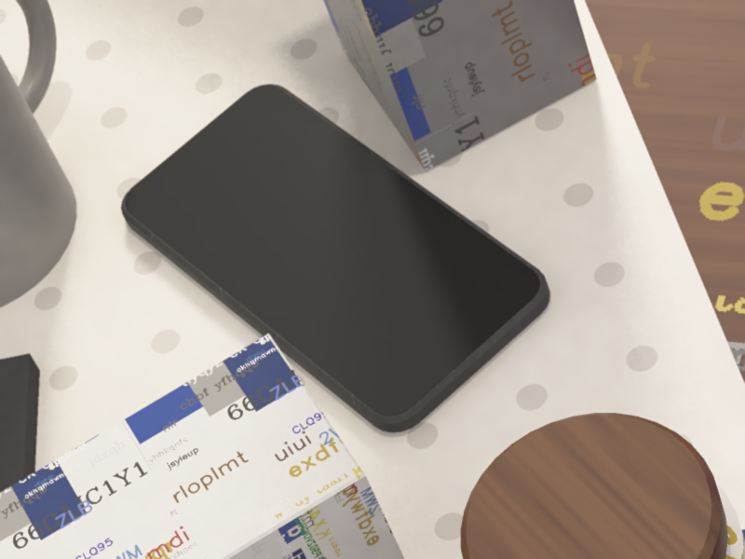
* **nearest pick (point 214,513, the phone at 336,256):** point 214,513
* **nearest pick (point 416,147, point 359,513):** point 359,513
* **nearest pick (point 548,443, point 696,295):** point 548,443
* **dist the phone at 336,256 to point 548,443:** 22.6 cm
